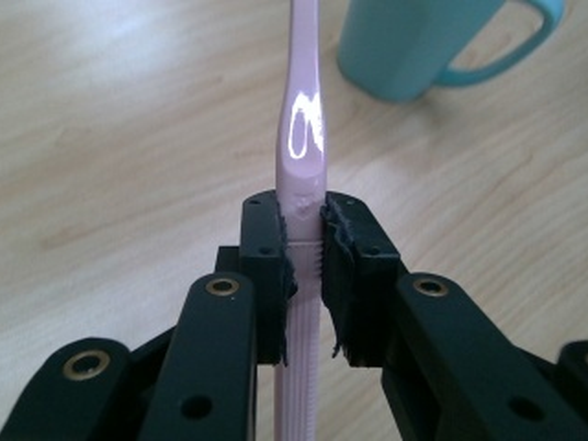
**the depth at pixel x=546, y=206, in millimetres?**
278

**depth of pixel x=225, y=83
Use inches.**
10.3

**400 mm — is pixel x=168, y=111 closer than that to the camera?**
Yes.

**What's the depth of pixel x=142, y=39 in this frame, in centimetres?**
26.2

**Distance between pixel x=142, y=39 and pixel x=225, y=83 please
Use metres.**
0.065

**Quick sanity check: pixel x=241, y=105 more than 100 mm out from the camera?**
Yes.

